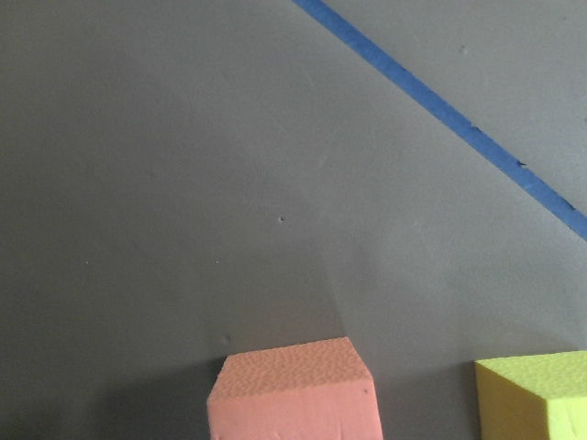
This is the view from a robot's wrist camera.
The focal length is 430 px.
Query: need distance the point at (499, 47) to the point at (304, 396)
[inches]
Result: 7.3
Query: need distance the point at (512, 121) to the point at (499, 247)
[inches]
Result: 2.4
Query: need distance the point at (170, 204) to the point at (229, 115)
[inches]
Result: 2.0
